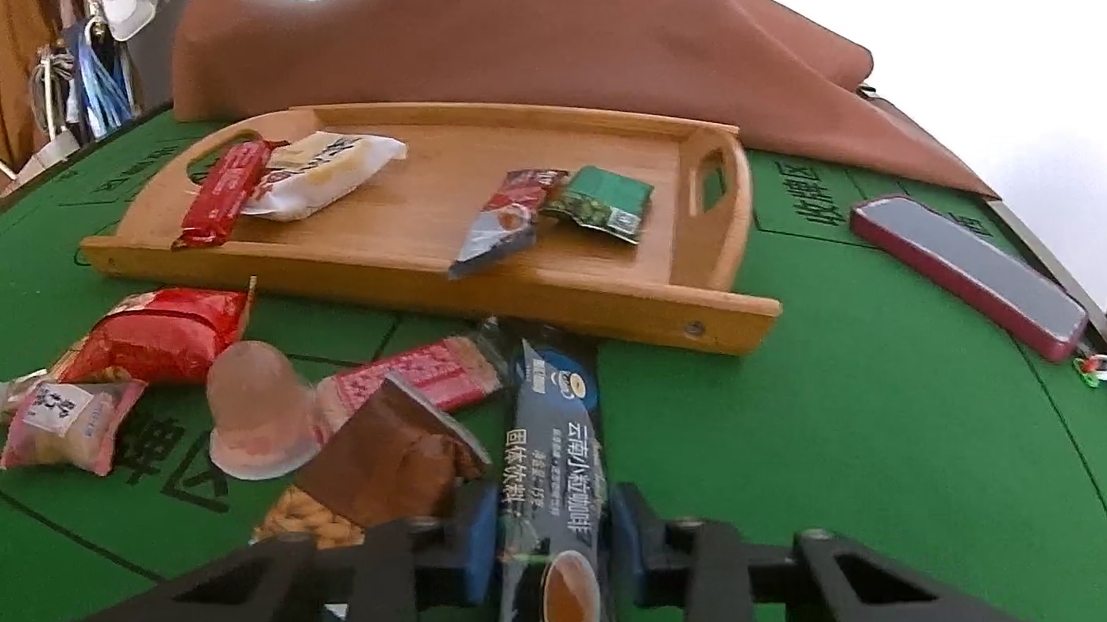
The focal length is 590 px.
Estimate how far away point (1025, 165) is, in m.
0.798
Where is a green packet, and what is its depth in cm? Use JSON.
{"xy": [607, 202], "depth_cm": 28.9}
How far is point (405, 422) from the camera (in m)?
0.181
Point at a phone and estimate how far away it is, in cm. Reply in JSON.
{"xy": [934, 245], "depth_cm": 29.8}
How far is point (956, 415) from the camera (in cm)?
20.7
